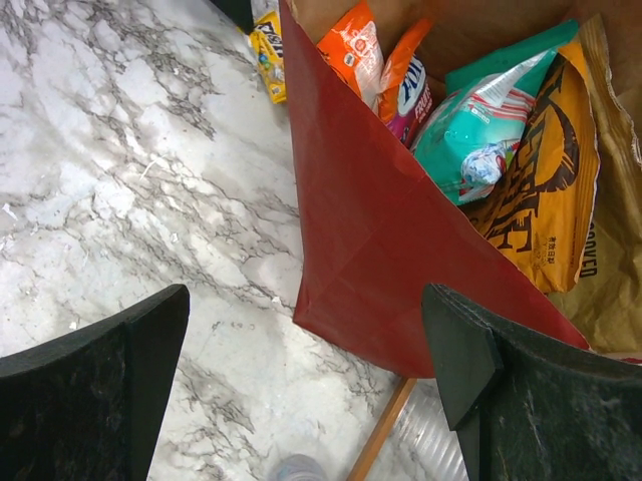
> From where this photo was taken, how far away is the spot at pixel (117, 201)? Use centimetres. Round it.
Around 40 centimetres
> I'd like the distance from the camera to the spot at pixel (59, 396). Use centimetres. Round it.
Around 7 centimetres
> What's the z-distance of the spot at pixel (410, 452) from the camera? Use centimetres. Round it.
Around 41 centimetres
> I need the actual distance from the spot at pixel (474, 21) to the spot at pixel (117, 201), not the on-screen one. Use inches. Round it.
Around 15 inches
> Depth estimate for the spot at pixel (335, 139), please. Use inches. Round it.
Around 9 inches
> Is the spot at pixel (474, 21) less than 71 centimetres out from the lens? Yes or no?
Yes
